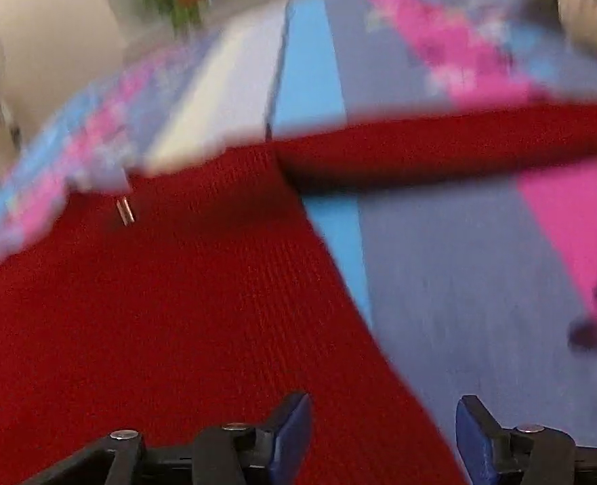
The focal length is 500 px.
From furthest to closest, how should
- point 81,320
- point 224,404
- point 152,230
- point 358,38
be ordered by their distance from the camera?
point 358,38, point 152,230, point 81,320, point 224,404

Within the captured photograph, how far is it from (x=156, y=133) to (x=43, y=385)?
0.533 m

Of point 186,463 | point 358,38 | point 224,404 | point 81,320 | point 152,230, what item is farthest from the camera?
point 358,38

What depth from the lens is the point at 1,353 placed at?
435mm

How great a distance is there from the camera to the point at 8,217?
0.847 meters

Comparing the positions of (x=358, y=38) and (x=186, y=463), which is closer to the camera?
(x=186, y=463)

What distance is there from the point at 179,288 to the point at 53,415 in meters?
0.143

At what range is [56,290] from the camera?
18.92 inches

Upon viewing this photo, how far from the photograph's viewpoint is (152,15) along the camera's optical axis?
218.7cm

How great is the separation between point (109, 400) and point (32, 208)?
0.620 metres

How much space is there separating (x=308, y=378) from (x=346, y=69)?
0.567 metres

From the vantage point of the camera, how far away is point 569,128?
372 millimetres

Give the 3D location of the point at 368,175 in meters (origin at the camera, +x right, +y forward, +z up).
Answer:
(0.058, 0.420, 0.057)

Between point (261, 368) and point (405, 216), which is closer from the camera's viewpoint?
point (261, 368)

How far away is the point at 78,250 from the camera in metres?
0.526

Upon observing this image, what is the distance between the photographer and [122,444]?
0.087m

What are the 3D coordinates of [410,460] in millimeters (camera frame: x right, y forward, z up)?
(51, 221, -104)

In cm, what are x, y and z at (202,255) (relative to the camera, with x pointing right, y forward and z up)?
(-8.1, 42.0, -1.0)

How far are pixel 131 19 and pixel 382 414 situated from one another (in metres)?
2.326

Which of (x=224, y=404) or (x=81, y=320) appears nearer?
(x=224, y=404)

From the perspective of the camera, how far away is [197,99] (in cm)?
88.9

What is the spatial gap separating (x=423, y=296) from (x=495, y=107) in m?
0.237

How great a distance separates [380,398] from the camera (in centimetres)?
25.7
